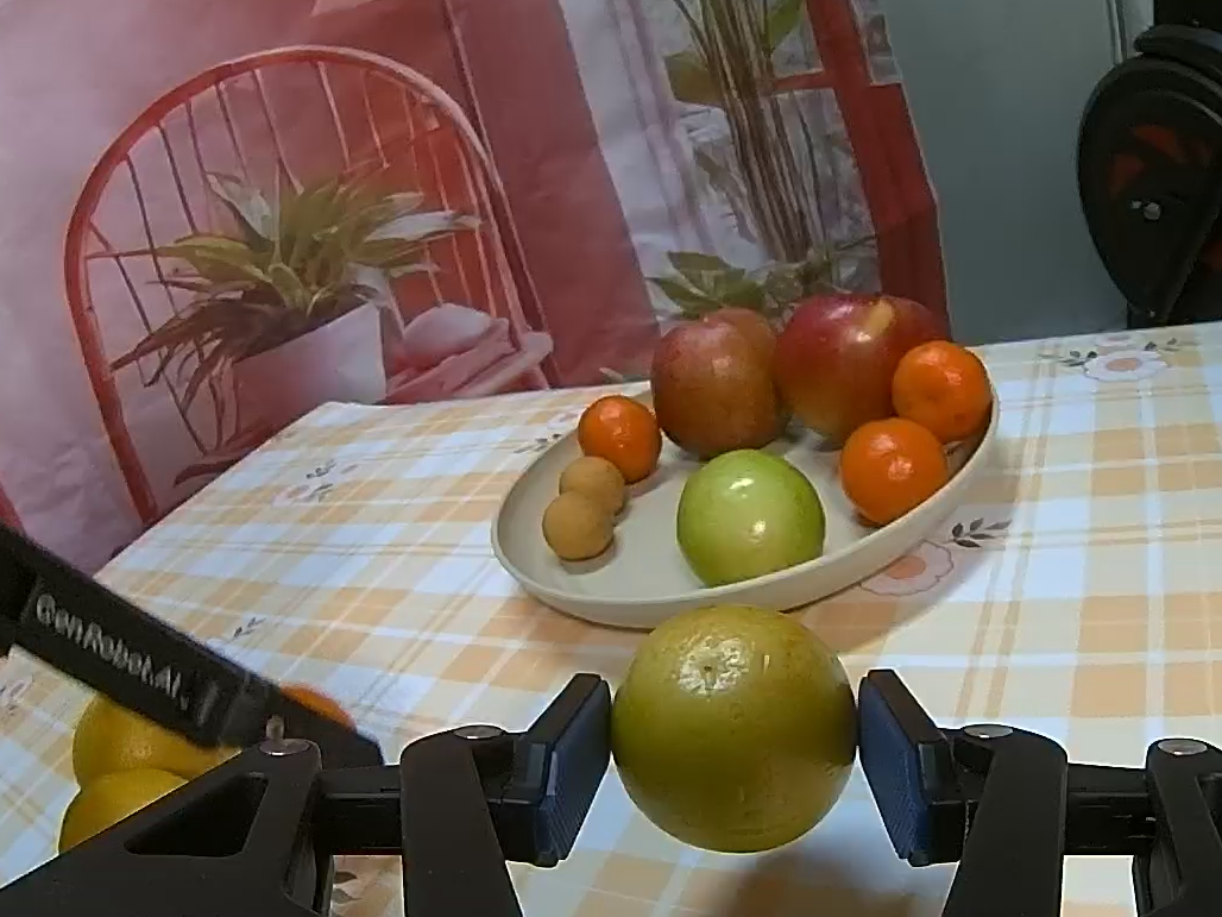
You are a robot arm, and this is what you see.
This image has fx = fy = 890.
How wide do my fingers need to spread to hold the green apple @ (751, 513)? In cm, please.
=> 4.4 centimetres
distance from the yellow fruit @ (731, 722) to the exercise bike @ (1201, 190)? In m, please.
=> 1.245 metres
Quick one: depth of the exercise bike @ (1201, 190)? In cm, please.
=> 108.0 centimetres
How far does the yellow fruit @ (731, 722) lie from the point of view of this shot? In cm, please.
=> 12.3 centimetres
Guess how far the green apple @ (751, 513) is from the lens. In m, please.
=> 0.260 metres
